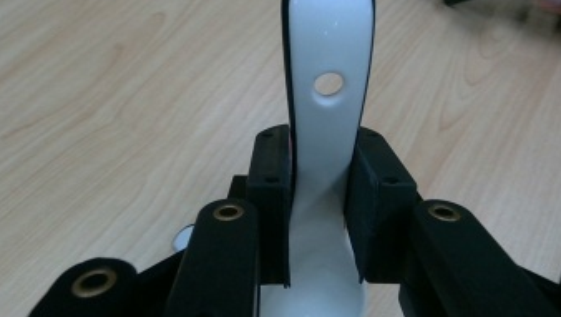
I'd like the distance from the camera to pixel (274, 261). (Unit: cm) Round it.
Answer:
Around 8 centimetres.
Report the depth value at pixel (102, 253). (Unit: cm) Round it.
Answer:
Estimated at 20 centimetres.
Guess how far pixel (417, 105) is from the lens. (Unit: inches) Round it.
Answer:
Pixel (417, 105) sits about 9 inches away.
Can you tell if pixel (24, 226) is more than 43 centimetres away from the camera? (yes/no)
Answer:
no
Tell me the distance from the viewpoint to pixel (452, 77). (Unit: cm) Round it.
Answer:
Around 25 centimetres.
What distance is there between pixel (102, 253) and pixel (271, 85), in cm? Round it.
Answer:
About 15 centimetres, straight-line.
